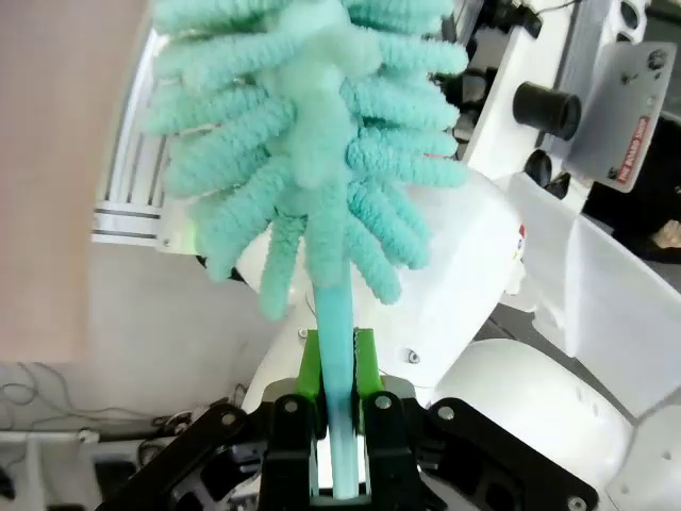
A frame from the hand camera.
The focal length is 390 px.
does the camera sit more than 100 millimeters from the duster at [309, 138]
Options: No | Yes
No
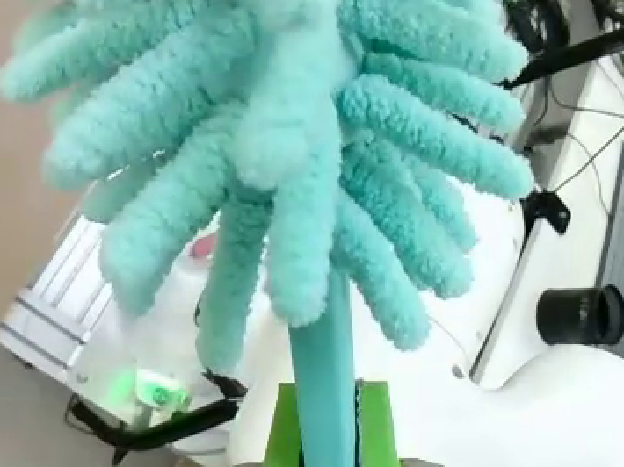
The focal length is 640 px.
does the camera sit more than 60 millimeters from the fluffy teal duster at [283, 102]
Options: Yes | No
Yes
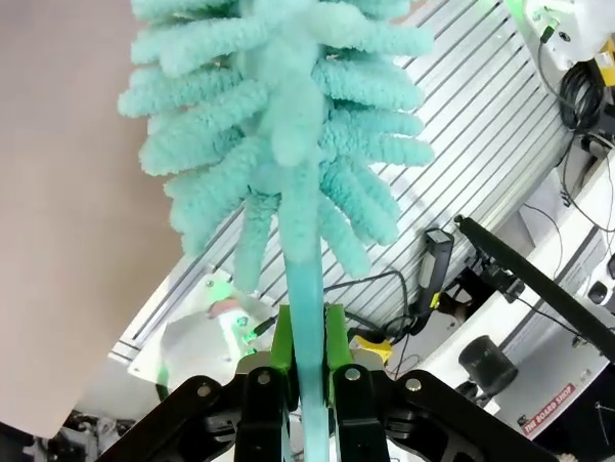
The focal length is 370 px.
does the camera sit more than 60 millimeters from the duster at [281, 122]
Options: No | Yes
Yes
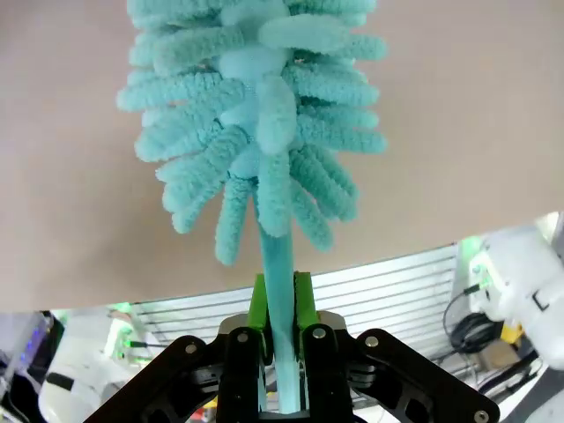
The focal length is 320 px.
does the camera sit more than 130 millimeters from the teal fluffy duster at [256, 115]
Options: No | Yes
No
